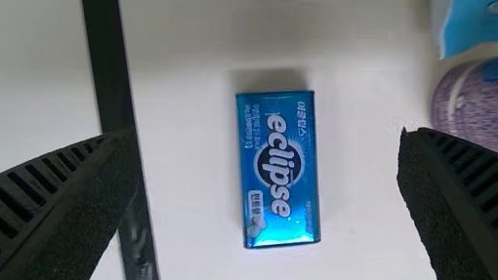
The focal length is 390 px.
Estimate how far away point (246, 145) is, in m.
0.18
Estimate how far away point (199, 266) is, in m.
0.21
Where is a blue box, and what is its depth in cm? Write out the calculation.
Pixel: (275, 121)
Opposite edges: (274, 93), (282, 245)
Apparent size = √((282 − 274)² + (245 − 93)²) = 152 px
Real size ≈ 7.5 cm
Depth = focal length × real size / apparent size = 390 × 7.5 / 152 = 19.2 cm
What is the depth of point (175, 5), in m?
0.20
